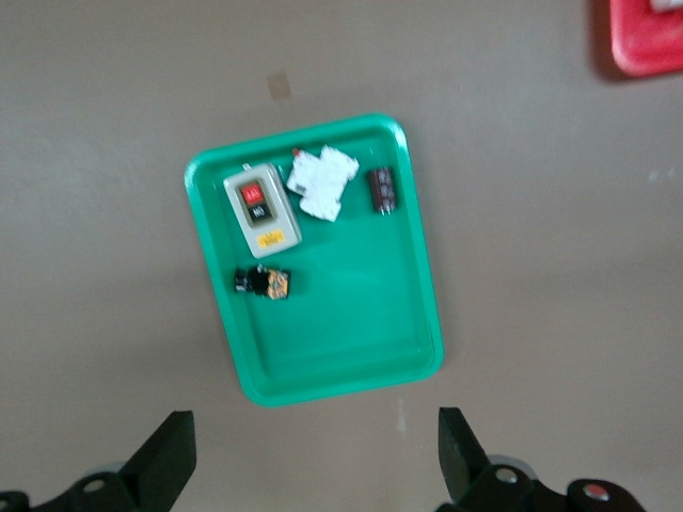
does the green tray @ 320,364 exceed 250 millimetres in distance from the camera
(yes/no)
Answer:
Yes.
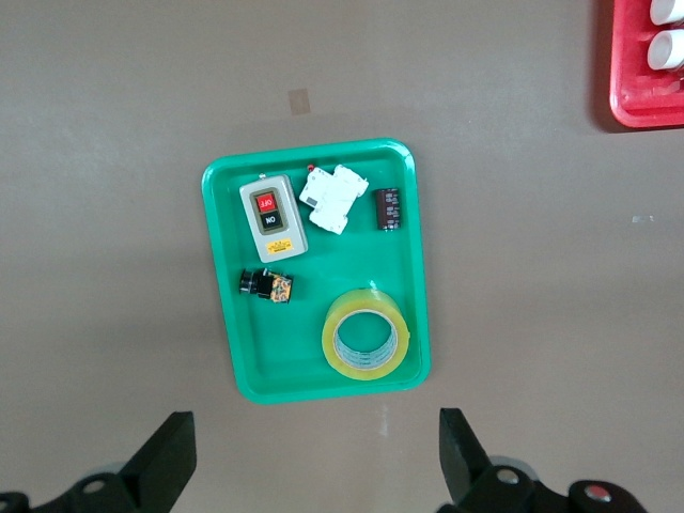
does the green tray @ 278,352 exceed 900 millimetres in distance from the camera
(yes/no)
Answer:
No.
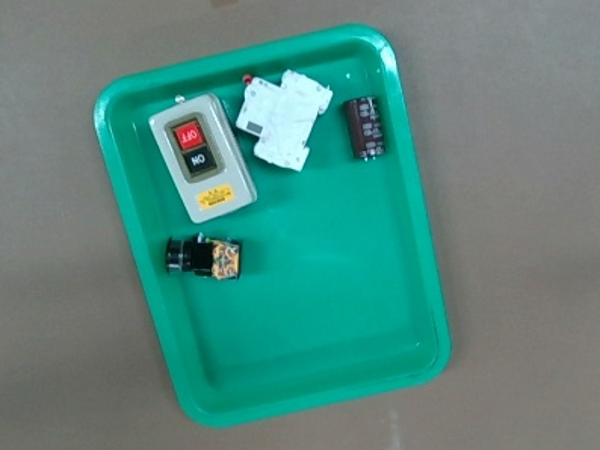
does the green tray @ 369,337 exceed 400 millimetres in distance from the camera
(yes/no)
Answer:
Yes.
